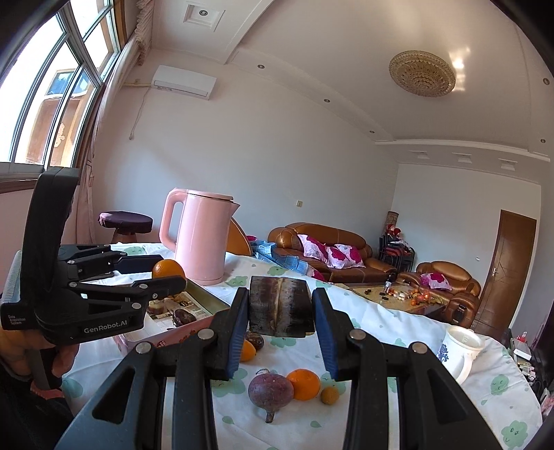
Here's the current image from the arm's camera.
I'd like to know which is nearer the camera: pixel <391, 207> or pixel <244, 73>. pixel <244, 73>
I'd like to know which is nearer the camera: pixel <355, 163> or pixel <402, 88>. pixel <402, 88>
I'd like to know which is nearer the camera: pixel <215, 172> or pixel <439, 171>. pixel <215, 172>
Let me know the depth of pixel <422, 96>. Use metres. 1.66
